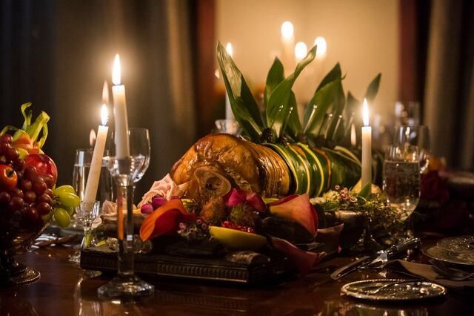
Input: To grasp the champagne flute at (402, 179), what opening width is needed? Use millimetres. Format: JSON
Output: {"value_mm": 70}
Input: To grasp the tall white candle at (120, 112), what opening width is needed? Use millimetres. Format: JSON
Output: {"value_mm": 18}
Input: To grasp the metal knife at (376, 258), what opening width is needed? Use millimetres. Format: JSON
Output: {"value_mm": 18}
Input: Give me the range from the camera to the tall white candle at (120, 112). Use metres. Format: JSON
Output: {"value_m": 1.664}
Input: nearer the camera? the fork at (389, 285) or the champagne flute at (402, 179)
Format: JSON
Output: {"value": "fork"}
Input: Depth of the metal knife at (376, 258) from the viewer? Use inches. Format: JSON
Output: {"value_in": 77.6}
